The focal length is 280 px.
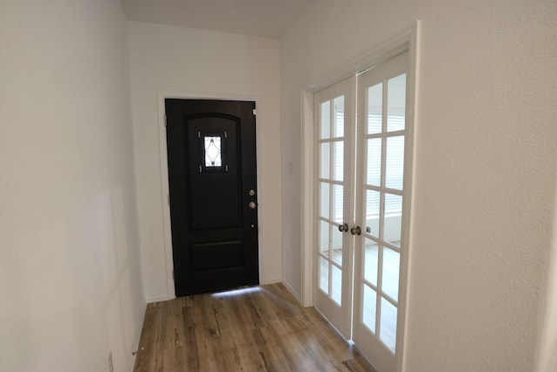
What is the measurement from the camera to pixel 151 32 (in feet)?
8.61

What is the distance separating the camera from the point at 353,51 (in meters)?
1.81

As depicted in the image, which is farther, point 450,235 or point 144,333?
point 144,333

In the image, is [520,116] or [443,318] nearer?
[520,116]

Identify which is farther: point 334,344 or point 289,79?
point 289,79

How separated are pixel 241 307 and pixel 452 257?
210 cm

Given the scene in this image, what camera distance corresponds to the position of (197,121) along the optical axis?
286 cm

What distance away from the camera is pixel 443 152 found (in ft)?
4.00

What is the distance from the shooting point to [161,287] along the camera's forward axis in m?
2.88

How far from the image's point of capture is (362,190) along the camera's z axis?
192 cm

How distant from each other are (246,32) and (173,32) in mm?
717

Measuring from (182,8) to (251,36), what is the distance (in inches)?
30.8

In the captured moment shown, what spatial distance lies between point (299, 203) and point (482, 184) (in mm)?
1730

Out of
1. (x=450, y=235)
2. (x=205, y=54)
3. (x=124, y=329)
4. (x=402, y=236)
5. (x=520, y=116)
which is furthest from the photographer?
(x=205, y=54)

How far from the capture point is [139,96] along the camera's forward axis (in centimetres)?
265

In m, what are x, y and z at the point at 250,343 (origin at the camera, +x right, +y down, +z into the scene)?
(-0.23, 1.25, 2.20)

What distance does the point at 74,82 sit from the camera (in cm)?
119

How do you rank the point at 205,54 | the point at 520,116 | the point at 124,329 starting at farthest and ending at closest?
the point at 205,54 → the point at 124,329 → the point at 520,116

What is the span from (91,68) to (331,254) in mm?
2082

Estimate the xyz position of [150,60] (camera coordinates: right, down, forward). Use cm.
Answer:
(-122, -120, 265)

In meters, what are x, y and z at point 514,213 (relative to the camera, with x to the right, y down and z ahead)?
(0.82, 0.10, 0.96)

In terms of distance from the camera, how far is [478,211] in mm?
1080

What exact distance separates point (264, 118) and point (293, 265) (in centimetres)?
162
